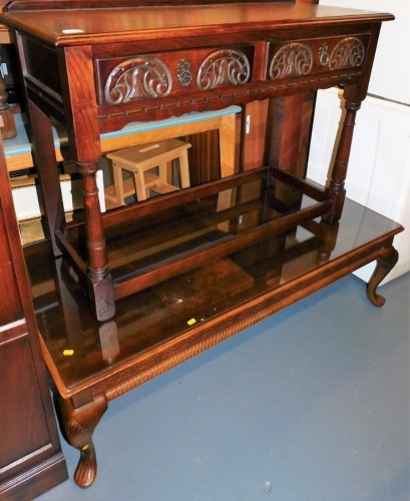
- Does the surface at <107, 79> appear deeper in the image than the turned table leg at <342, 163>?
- no
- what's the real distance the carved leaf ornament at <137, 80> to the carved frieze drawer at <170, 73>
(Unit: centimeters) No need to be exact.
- As the crow flies, the carved leaf ornament at <137, 80> to the carved frieze drawer at <170, 73> is 10 cm.
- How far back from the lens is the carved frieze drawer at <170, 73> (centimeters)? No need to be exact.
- The camera depth at the carved frieze drawer at <170, 73> is 192 cm.
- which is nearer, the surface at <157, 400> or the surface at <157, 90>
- The surface at <157, 400> and the surface at <157, 90> differ in depth, and the closer of them is the surface at <157, 90>.
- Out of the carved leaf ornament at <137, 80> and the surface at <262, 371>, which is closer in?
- Of the carved leaf ornament at <137, 80> and the surface at <262, 371>, the one in front from the camera's view is the carved leaf ornament at <137, 80>.
